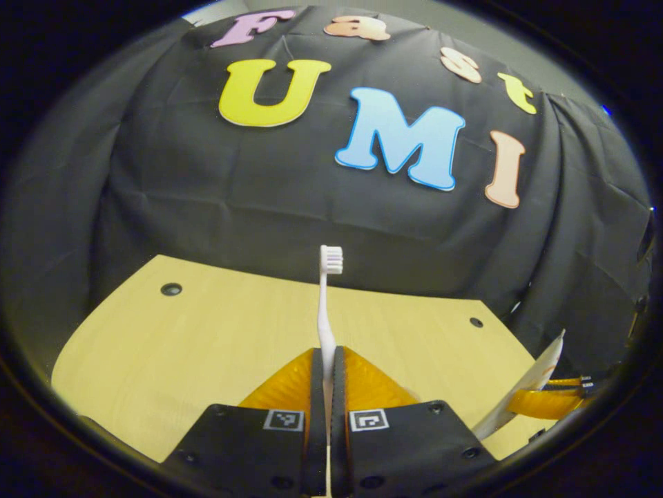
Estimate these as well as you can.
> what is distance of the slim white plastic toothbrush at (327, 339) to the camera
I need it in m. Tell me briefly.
Roughly 0.134 metres from the viewpoint.
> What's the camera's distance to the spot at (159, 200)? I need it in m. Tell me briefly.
0.570 metres from the camera.
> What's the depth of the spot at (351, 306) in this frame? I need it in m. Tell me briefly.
Close to 0.595 metres.
